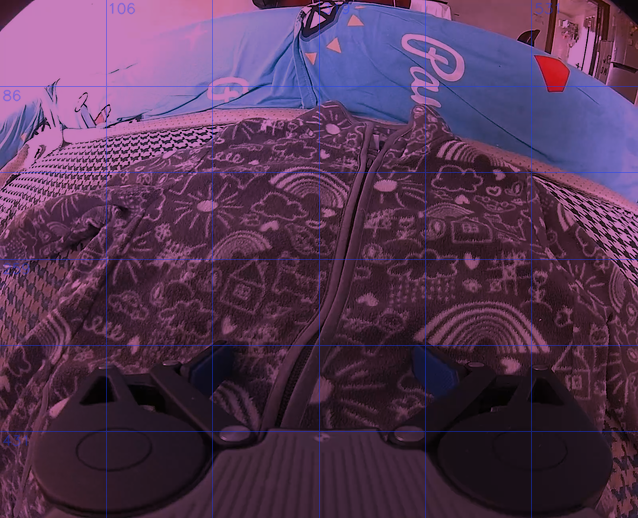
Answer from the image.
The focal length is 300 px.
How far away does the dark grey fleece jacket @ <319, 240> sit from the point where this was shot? 20.2 cm
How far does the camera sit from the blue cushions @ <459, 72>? 28.3 cm
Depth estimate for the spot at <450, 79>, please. 29.2 cm
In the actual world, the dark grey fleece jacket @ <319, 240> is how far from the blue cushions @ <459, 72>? 30.6 cm
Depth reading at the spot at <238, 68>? 35.0 cm
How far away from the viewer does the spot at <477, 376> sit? 7.7 cm
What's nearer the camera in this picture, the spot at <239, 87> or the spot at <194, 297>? The spot at <194, 297>
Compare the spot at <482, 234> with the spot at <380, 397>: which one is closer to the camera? The spot at <380, 397>
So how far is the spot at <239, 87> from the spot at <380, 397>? 43.6 cm
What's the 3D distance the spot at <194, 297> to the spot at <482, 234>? 19.6 cm
